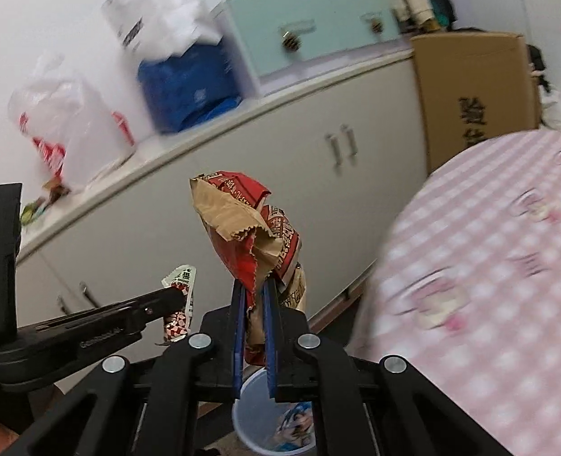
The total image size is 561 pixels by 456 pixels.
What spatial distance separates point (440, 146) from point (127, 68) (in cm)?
120.7

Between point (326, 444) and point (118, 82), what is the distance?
103.0 centimetres

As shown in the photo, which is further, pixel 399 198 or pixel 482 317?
pixel 399 198

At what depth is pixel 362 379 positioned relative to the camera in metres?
0.066

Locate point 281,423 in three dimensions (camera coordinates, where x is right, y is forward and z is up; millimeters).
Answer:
(17, 675, -576)

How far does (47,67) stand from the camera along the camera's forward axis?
409 mm

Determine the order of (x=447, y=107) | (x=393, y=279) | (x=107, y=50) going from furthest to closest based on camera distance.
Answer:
(x=447, y=107)
(x=107, y=50)
(x=393, y=279)

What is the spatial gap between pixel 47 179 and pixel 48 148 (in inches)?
9.90

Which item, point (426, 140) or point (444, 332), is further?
point (426, 140)

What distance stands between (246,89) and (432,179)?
61.2 centimetres

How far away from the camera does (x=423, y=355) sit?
13.3 cm

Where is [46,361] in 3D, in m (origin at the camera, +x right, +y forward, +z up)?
(-0.095, 0.075, -0.058)

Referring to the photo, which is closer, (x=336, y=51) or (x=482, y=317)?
(x=482, y=317)

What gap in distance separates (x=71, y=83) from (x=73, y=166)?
209 millimetres

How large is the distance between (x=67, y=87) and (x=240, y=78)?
18.36 inches

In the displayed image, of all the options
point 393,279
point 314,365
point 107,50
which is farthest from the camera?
point 107,50

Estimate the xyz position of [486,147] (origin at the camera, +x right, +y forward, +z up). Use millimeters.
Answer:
(274, 280, 100)

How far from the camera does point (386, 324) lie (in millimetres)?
160

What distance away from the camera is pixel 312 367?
0.067 meters

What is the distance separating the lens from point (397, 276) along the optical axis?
18.7 centimetres

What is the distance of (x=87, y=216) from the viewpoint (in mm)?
437

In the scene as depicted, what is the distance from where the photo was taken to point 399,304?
0.168 m

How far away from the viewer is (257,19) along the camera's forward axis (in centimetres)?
58.6
